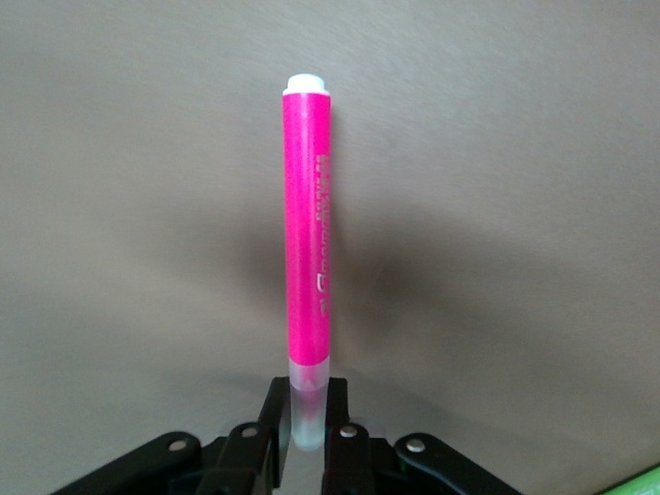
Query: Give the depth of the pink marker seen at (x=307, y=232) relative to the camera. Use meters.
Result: Somewhere near 0.124 m.
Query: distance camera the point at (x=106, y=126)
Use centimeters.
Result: That's 15.2 cm.
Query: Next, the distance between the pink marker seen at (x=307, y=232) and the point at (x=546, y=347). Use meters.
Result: roughly 0.111 m
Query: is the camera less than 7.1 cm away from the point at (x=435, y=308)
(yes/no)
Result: no
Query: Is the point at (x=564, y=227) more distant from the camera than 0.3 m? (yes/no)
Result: no
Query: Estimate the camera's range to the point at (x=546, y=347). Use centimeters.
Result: Maybe 16.2 cm.
